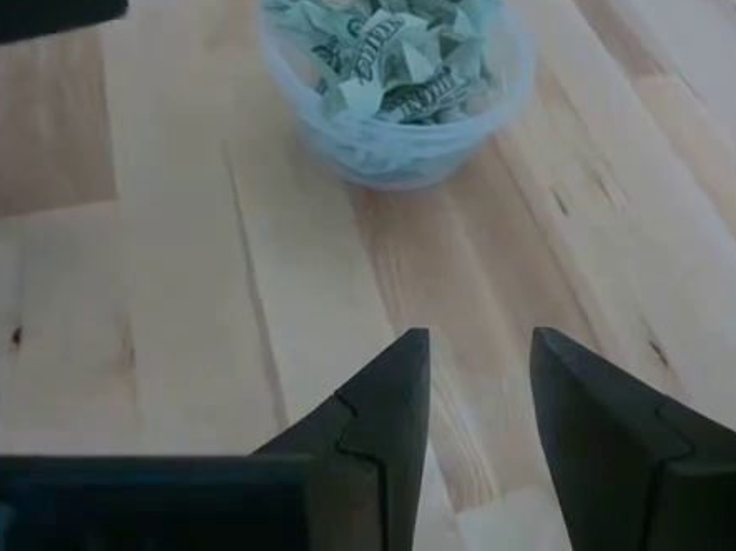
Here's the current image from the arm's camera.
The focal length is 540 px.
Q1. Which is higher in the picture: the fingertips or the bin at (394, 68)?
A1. In the picture, the bin at (394, 68) appears higher than the fingertips.

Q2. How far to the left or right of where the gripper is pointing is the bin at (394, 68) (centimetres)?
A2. Looks like 2.3 cm left.

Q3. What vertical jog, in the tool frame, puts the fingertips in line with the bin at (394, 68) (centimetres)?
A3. The gripper should go 5.1 cm up.

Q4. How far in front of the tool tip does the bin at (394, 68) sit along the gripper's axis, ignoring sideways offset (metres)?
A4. 0.102 m.

